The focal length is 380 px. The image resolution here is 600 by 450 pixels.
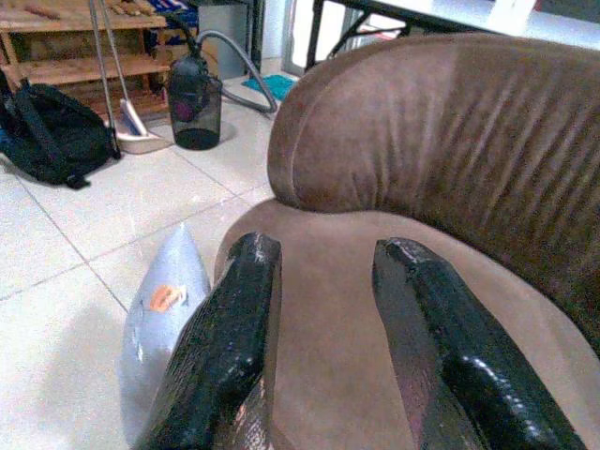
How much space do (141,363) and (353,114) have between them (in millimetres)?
544

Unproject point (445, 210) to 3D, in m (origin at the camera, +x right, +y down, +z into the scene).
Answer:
(0.287, -0.028, 0.763)

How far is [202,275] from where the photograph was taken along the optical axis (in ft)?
2.070

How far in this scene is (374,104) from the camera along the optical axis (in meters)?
0.712

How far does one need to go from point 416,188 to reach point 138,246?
32.63 inches

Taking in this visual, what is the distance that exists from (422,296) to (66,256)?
1.235 m

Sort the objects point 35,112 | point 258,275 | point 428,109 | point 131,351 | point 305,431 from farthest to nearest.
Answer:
point 35,112 → point 428,109 → point 131,351 → point 305,431 → point 258,275

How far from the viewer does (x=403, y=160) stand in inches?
29.70

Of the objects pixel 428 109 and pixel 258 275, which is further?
pixel 428 109

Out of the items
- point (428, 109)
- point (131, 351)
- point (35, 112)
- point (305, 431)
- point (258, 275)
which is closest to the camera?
point (258, 275)

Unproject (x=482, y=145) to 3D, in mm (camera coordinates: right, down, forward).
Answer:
(331, -145, 700)

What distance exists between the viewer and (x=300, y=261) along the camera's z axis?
2.056ft

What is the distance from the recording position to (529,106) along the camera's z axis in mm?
665

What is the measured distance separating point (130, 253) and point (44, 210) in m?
0.367

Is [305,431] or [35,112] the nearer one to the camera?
[305,431]

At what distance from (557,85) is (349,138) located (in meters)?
0.363

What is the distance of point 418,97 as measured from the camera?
0.722m

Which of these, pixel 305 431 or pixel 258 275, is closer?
pixel 258 275

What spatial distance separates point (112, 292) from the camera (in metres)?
1.006

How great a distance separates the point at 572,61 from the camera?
0.654 m

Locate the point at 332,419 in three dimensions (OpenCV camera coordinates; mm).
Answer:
(36, 236, 459)

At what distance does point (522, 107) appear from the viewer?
2.196ft

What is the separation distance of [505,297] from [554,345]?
0.313ft
